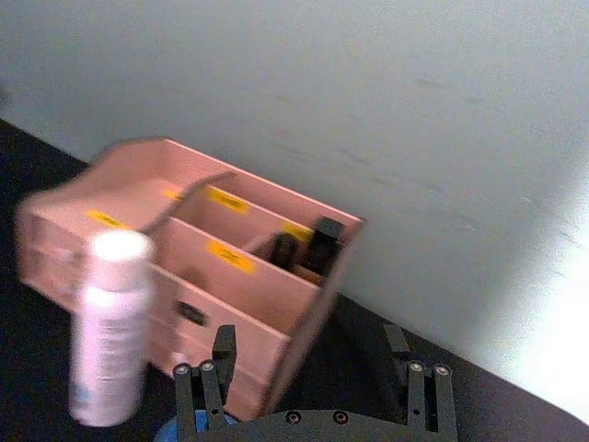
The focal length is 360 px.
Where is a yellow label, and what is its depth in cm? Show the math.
Location: (232, 257)
Endpoints: (208, 244), (254, 269)
Size in pixels = √((254 - 208)² + (269 - 244)²) = 52 px
Physical size ≈ 5.0 cm
Depth = focal length × physical size / size in pixels = 360 × 5.0 / 52 = 34.6 cm
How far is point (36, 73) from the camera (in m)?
0.661
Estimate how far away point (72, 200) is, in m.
0.366
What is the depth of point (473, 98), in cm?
38.3
